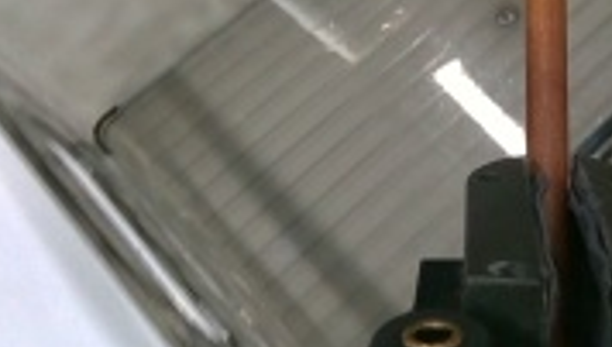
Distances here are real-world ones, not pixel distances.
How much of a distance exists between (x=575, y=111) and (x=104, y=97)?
0.510 ft

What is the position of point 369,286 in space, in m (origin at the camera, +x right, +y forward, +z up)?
(0.019, 0.221, -0.033)

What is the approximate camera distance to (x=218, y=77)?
26.8cm

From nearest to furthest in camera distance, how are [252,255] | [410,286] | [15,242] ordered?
[410,286] < [252,255] < [15,242]

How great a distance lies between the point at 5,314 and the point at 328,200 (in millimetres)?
104

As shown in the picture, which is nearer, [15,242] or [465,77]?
[465,77]

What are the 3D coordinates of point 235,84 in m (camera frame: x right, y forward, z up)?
(-0.022, 0.265, 0.030)

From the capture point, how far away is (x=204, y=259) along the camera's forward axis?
0.236m

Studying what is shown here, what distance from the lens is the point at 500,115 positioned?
0.229 metres

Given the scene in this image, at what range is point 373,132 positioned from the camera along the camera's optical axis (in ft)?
0.790

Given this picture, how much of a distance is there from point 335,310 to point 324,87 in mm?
76

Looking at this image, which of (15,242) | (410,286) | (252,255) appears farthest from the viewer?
(15,242)

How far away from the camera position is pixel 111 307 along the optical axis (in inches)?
9.55

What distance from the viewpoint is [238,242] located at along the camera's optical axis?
24.0 cm

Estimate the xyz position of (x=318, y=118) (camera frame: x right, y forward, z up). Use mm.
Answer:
(5, 249, 18)

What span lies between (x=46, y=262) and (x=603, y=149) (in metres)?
0.183

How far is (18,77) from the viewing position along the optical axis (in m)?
0.238

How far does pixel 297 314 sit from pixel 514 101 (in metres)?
0.093

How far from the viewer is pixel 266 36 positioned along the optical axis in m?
0.269

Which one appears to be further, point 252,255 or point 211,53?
point 211,53

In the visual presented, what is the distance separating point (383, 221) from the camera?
0.228 m

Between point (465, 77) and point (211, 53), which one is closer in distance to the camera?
point (465, 77)

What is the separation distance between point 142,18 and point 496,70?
0.378ft
